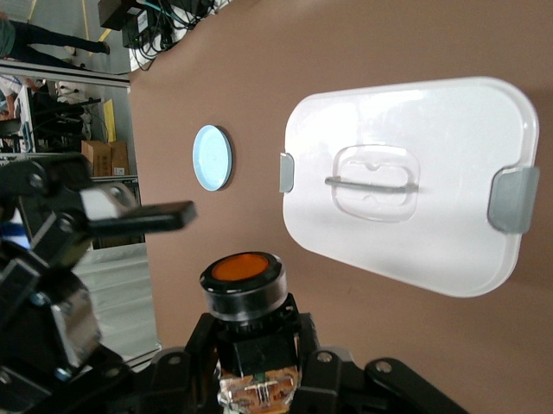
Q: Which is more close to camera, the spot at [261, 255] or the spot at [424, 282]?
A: The spot at [261, 255].
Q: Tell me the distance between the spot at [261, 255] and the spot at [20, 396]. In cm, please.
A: 17 cm.
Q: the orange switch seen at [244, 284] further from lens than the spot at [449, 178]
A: Nope.
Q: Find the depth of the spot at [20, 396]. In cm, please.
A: 19 cm.
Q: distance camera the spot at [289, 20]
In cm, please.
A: 70 cm.
